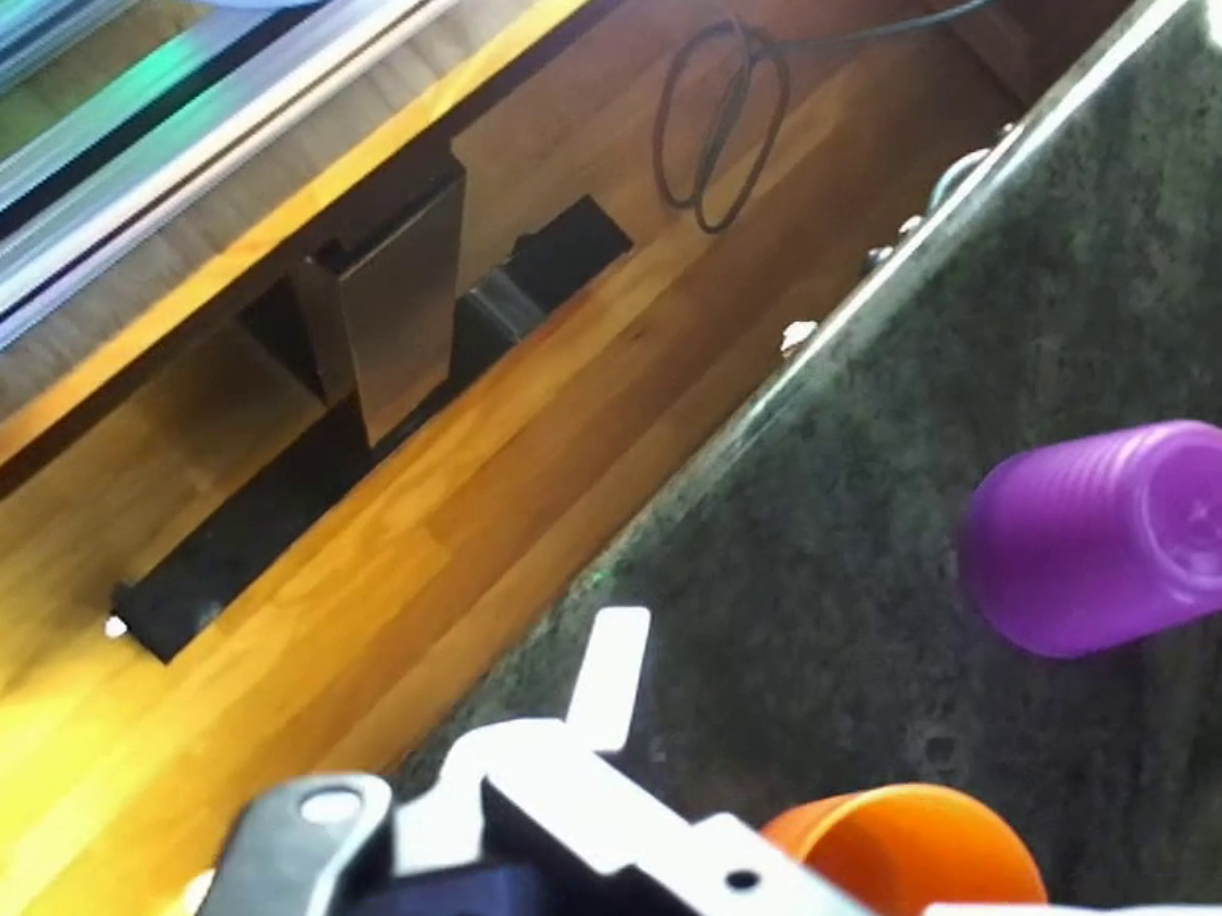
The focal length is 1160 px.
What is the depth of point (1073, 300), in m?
0.437
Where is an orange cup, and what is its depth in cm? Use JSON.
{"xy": [910, 845], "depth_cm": 32.6}
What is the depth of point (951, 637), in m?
0.404
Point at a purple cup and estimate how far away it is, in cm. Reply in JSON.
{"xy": [1121, 523], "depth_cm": 33.7}
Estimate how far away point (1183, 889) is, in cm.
41.3
